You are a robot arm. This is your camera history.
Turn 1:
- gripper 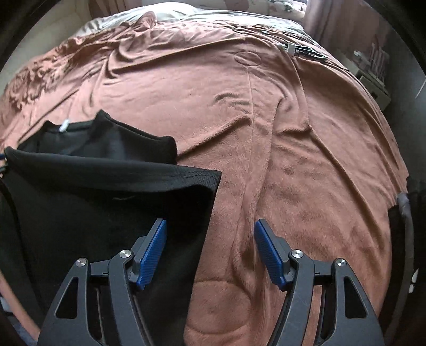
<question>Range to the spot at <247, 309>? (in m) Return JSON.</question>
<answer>{"result_m": 0.117}</answer>
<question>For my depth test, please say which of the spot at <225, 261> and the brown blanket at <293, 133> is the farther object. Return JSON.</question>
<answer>{"result": "brown blanket at <293, 133>"}</answer>
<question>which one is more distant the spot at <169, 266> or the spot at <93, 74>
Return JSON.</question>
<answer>{"result": "spot at <93, 74>"}</answer>
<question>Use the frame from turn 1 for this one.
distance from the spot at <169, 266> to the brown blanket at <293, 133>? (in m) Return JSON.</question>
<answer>{"result_m": 0.226}</answer>
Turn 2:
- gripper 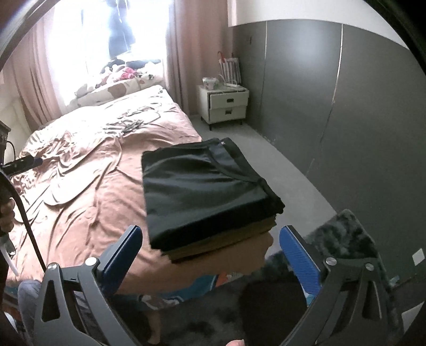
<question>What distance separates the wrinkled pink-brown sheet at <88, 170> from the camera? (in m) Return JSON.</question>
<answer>{"result_m": 0.569}</answer>
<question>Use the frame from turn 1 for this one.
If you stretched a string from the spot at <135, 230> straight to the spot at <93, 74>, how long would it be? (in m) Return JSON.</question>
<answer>{"result_m": 0.444}</answer>
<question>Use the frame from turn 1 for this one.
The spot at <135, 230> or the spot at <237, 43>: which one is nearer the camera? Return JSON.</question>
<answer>{"result": "spot at <135, 230>"}</answer>
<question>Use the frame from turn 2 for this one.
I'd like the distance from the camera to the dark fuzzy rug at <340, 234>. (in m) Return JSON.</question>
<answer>{"result_m": 0.776}</answer>
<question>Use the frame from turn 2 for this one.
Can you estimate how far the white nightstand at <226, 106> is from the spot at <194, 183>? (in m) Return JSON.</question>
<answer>{"result_m": 1.575}</answer>
